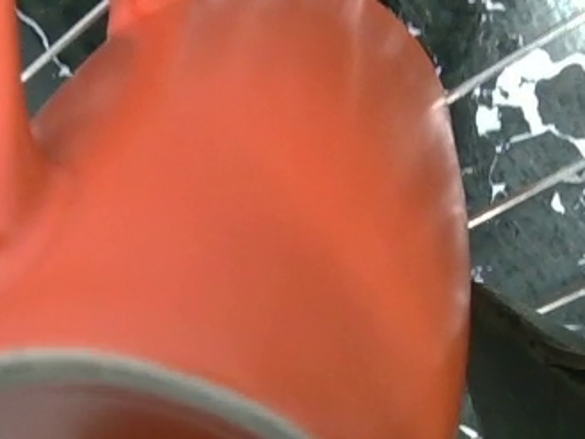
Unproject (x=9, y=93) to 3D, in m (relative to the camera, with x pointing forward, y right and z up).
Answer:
(0.071, -0.030, 0.013)

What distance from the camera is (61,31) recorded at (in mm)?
181

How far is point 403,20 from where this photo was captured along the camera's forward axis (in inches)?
6.63

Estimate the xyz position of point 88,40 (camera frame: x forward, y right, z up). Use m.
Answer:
(0.181, -0.054, 0.048)

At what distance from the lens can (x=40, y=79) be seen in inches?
7.44

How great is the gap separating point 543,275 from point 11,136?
16.3cm

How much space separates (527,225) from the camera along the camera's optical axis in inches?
7.52

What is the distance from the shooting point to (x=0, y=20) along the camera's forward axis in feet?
0.236

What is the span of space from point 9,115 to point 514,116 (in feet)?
0.449

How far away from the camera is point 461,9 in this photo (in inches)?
6.53

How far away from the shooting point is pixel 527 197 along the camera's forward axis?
0.187m

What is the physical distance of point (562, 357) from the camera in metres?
0.103

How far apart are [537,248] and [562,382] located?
0.320 feet

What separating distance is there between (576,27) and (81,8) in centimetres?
12.3

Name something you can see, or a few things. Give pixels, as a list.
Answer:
- orange mug (211, 232)
